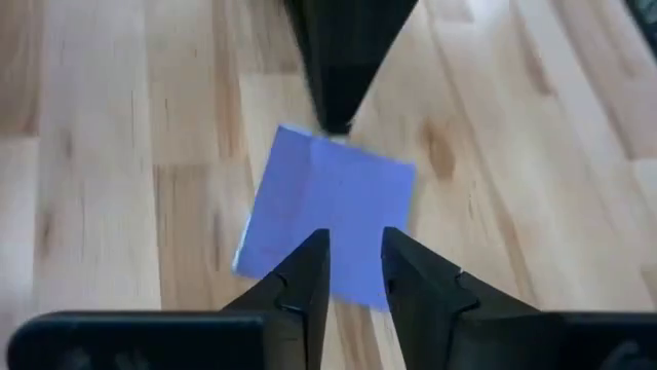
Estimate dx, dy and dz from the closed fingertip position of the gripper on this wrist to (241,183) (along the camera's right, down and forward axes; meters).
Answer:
(-0.052, -0.021, 0.049)

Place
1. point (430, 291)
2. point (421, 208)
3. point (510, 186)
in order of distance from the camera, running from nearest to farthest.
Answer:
point (430, 291) < point (421, 208) < point (510, 186)

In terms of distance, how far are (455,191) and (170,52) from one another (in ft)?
0.56

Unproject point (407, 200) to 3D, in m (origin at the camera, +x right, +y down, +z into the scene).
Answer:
(0.041, 0.007, 0.179)

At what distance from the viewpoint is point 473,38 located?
0.779 ft

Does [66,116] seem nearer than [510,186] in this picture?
Yes

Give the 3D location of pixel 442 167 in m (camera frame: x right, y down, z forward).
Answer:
(0.065, -0.012, 0.193)

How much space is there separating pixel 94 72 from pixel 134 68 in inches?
0.69

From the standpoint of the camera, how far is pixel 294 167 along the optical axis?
0.551ft

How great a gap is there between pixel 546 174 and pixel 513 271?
74 millimetres

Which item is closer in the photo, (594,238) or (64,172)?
(64,172)

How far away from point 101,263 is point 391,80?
177mm

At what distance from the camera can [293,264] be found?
7.7 centimetres

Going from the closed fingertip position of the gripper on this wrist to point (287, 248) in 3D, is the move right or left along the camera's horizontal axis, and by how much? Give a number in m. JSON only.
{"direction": "left", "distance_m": 0.030}

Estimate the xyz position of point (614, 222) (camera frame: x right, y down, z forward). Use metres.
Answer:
(0.184, 0.022, 0.213)

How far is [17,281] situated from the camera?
124mm

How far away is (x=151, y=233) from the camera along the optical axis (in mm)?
141

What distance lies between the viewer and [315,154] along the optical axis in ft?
0.57

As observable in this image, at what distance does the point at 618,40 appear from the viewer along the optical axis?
28.6 cm

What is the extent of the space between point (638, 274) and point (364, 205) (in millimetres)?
181

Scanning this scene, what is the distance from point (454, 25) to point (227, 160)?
0.19 metres

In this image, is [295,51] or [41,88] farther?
[295,51]

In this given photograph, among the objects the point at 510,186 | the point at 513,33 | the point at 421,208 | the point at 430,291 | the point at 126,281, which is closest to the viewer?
the point at 430,291

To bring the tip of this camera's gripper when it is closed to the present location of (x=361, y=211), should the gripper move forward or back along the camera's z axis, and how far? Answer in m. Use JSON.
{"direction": "forward", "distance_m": 0.060}

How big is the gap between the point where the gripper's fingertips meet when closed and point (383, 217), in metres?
0.07

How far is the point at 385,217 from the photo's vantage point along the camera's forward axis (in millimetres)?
172

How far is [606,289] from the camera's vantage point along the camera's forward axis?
193 mm
